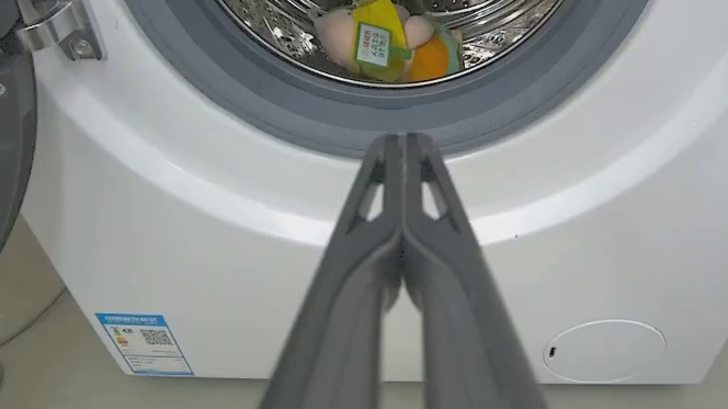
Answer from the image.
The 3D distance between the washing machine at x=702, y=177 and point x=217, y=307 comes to 42.1 cm.
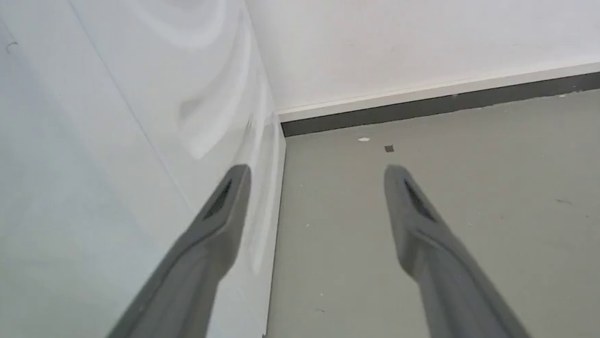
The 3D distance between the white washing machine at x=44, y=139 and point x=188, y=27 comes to 20.4 cm.
